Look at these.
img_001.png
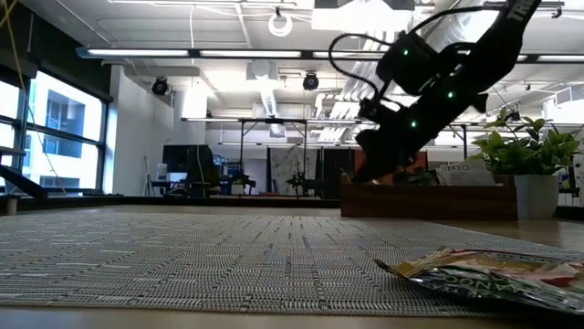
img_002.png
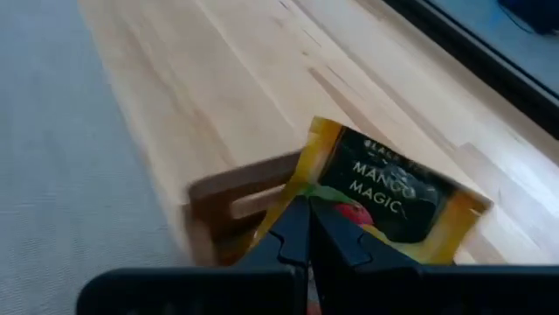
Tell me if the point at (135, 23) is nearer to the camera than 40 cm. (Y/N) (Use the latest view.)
Y
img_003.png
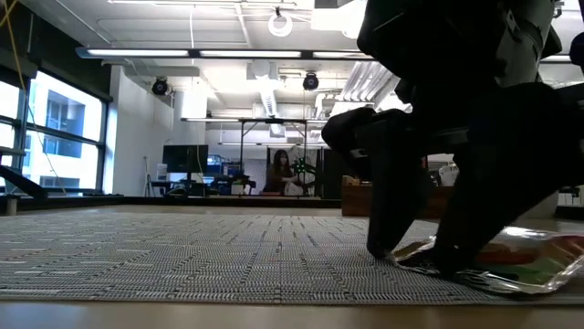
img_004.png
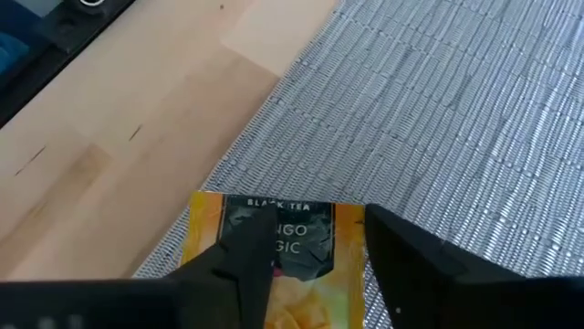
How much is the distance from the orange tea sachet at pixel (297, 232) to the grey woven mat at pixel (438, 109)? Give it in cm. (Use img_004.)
roughly 9.9 cm
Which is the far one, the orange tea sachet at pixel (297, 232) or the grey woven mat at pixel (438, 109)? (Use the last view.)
the grey woven mat
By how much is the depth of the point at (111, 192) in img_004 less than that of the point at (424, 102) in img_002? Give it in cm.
8.8 cm
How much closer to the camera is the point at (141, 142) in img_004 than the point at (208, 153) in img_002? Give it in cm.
3.2 cm
